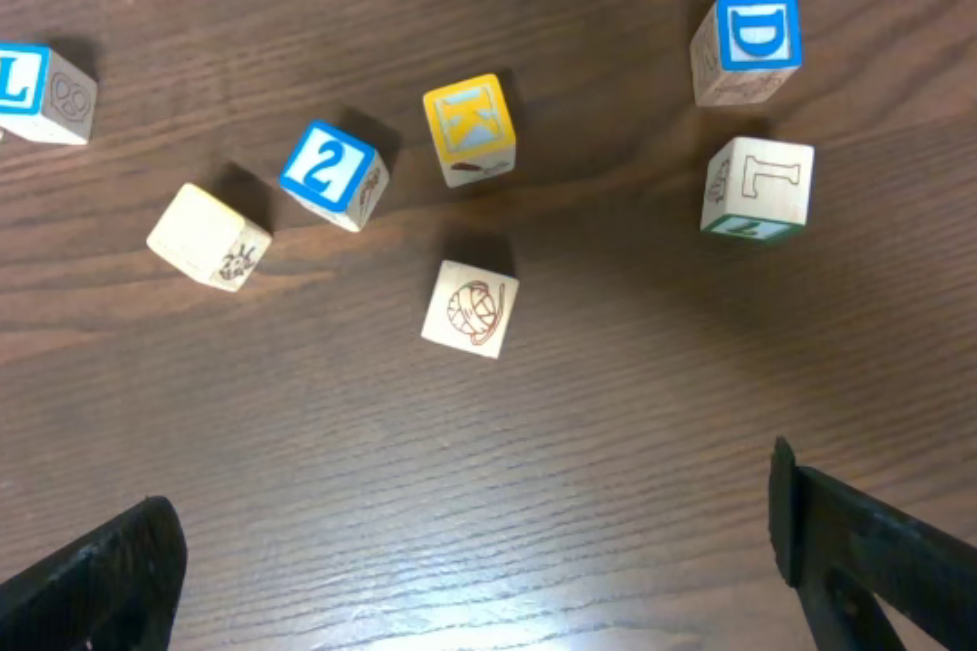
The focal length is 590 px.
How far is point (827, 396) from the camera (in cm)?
24.1
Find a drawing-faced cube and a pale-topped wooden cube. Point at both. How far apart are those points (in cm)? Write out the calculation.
Drawing-faced cube: pixel (755, 201), depth ≈ 21.9 cm
Pale-topped wooden cube: pixel (212, 245), depth ≈ 22.6 cm
Difference across the image ≈ 20.7 cm
Depth difference = 22.6 - 21.9 = 0.7 cm
Total distance = √(difference across the image² + depth difference²) = √(20.7² + 0.7²) = 20.7 cm
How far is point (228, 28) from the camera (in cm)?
26.8
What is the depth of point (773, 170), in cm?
22.0
